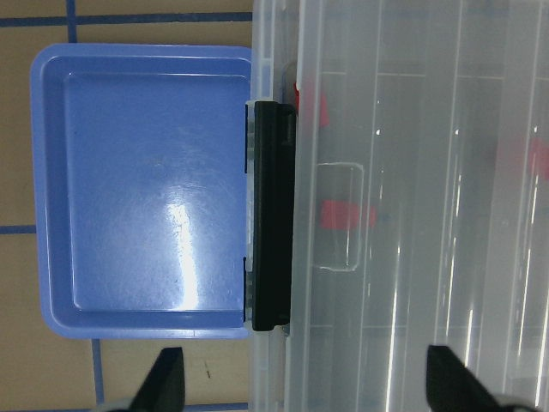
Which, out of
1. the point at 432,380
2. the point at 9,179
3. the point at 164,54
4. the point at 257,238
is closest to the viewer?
the point at 432,380

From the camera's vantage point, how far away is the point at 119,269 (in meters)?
0.48

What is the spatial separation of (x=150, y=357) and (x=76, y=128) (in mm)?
291

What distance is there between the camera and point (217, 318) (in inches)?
19.05

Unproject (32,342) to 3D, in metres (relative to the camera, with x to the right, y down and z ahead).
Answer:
(-0.304, 0.169, 0.487)

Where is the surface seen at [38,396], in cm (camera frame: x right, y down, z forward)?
(-30.1, 23.9, 49.5)

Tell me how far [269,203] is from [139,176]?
0.752 feet

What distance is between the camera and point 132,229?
47.5 centimetres

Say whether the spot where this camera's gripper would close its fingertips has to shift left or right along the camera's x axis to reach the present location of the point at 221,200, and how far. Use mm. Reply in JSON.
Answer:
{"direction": "left", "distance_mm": 80}

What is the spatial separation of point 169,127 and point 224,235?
0.14 metres

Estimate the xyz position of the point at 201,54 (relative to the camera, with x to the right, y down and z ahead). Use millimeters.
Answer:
(-85, -166, 435)

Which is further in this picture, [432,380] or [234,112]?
[234,112]

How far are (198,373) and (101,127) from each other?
0.32 m

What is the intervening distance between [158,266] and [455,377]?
1.349 feet

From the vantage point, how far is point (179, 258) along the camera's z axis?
0.48 metres

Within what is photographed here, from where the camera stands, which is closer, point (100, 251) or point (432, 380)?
point (432, 380)

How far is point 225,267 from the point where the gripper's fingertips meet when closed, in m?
0.33

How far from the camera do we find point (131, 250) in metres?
0.48

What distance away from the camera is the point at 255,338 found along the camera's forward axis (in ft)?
1.05

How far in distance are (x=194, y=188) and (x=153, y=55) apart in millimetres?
153

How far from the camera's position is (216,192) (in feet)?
1.56

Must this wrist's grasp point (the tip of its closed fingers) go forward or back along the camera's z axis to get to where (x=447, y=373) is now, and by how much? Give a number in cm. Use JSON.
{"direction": "back", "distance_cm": 3.3}

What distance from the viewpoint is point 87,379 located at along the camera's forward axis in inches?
19.43

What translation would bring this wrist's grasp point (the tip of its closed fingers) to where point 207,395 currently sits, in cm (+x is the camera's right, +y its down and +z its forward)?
(-10.1, 18.1, 34.0)

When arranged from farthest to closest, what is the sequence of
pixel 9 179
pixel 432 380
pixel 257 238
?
pixel 9 179 → pixel 257 238 → pixel 432 380

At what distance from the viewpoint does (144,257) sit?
0.48 metres
